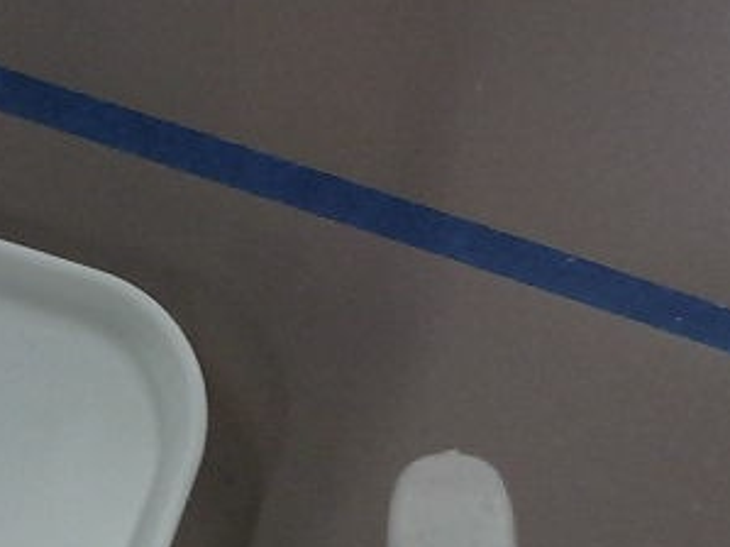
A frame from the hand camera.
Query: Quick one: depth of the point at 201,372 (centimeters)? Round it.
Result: About 25cm
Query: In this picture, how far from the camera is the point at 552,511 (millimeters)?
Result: About 245mm
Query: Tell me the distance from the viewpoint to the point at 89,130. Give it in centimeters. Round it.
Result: About 26cm
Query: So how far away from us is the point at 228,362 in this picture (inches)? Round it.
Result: About 10in
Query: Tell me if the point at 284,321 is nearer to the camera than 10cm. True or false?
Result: False
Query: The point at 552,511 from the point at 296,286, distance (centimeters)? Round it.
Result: About 7cm
